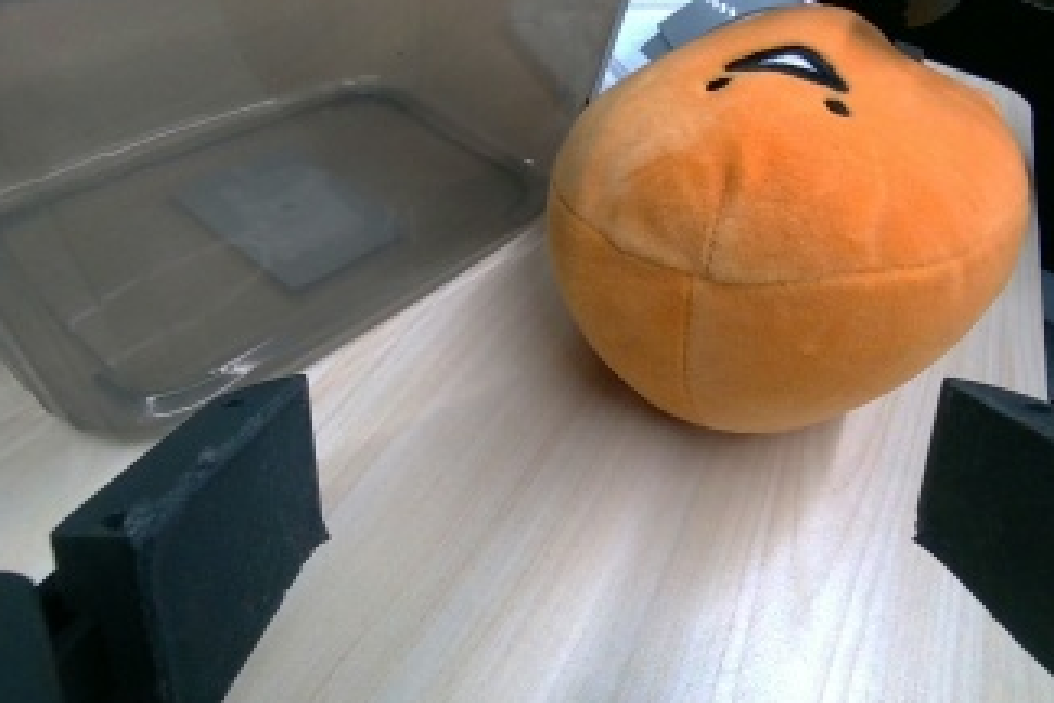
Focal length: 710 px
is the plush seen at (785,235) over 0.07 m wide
Yes.
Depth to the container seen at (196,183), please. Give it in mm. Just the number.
146
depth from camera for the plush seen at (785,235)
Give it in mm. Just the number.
145
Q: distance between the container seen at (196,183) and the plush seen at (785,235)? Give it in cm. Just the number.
12.2
